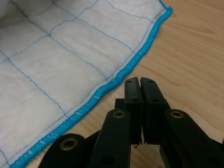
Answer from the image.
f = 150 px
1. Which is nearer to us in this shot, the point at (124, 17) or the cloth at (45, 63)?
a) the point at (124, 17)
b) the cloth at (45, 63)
b) the cloth at (45, 63)
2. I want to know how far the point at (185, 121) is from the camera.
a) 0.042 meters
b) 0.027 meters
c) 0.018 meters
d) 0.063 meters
d) 0.063 meters
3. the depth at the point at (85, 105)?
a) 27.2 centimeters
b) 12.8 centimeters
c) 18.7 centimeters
b) 12.8 centimeters
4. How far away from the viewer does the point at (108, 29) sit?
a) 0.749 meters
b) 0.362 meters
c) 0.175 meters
c) 0.175 meters
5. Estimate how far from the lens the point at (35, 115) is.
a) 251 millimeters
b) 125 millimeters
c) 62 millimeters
b) 125 millimeters
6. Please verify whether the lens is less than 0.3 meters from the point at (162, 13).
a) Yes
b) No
a) Yes
